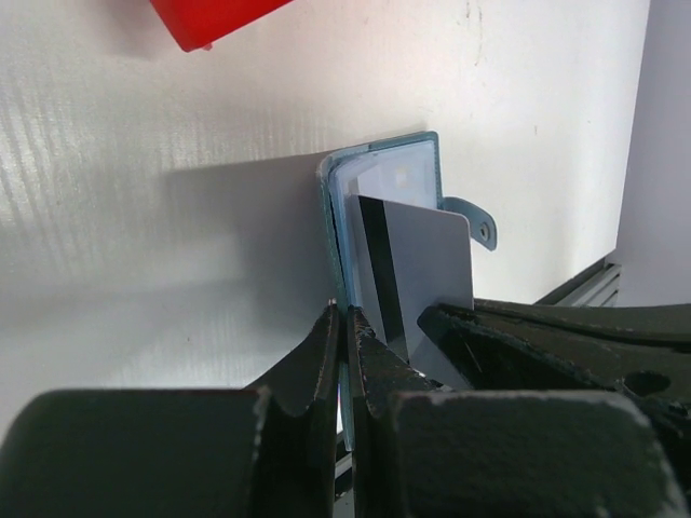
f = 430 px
Prompt: What's the depth to the spot at x=152, y=190?
A. 7 cm B. 14 cm
Response: B.

Prompt: Hey, which is nearer the camera, the spot at x=519, y=174 or the spot at x=67, y=240?
A. the spot at x=519, y=174 B. the spot at x=67, y=240
Response: B.

Prompt: Can you estimate how far the spot at x=642, y=334 is from the spot at x=519, y=174?
A. 15 cm B. 27 cm
Response: B.

Prompt: Of the two, the spot at x=307, y=379 and the spot at x=427, y=145, which one is farther back?
A. the spot at x=307, y=379 B. the spot at x=427, y=145
Response: B.

Prompt: Tell me which of the spot at x=558, y=140 and the spot at x=642, y=334 sits nearer to the lens.
A. the spot at x=642, y=334 B. the spot at x=558, y=140
Response: A.

Prompt: The spot at x=558, y=140 from the spot at x=152, y=190, distance?
A. 26 cm B. 40 cm C. 59 cm D. 18 cm
Response: B.

Prompt: In the actual world, the spot at x=427, y=145 is how far from the spot at x=67, y=240?
A. 36 cm B. 9 cm C. 19 cm D. 5 cm
Response: C.

